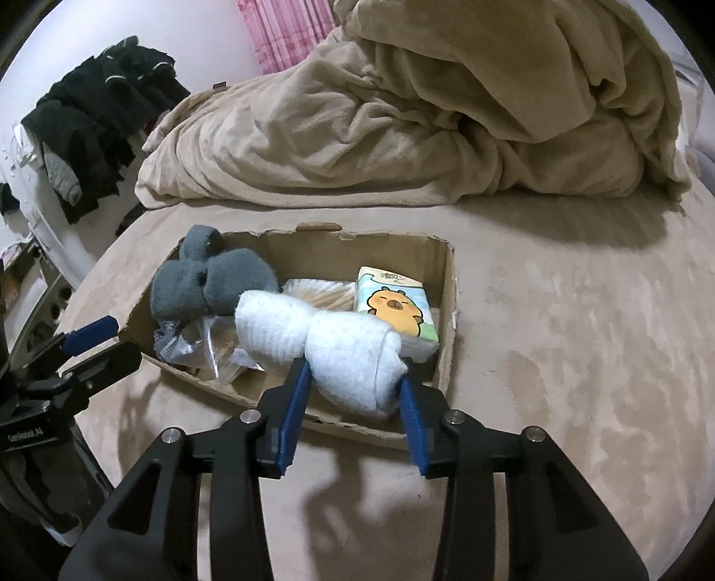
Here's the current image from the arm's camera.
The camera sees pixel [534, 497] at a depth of 0.042m.
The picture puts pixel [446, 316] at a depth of 0.142m.
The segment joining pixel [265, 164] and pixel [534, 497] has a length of 0.421m.
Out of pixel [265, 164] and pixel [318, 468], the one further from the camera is pixel [265, 164].
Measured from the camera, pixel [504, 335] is 0.180m away.
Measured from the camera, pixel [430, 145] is 0.285m away.
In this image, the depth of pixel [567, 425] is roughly 0.122m.
